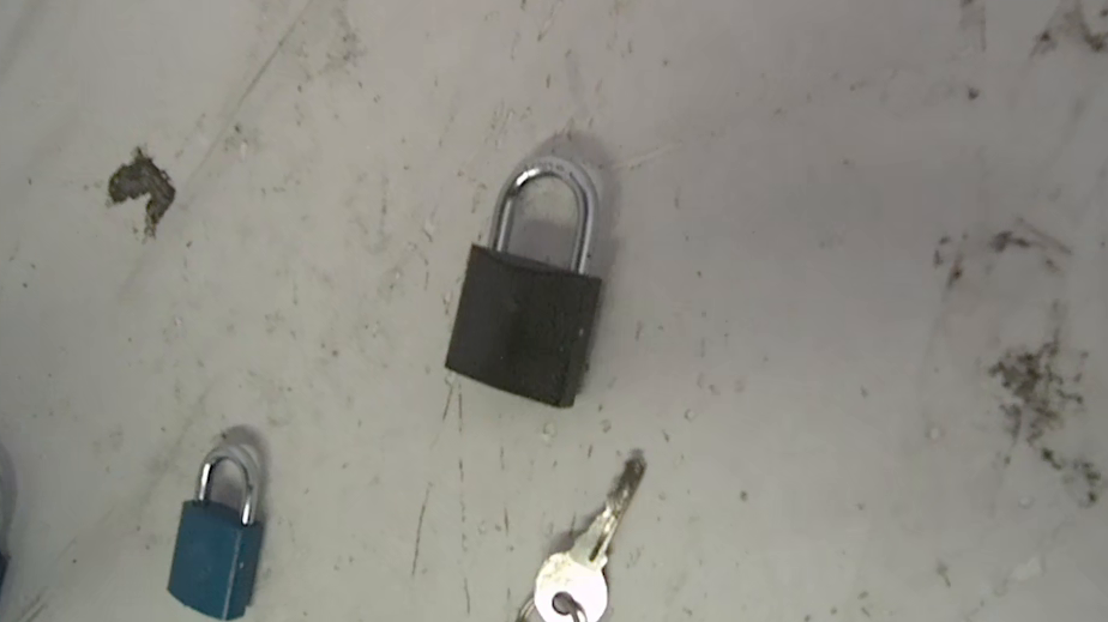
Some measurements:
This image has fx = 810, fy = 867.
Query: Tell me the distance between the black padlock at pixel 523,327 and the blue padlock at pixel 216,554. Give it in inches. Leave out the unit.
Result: 4.4
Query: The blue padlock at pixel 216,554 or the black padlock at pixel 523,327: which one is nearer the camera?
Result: black padlock
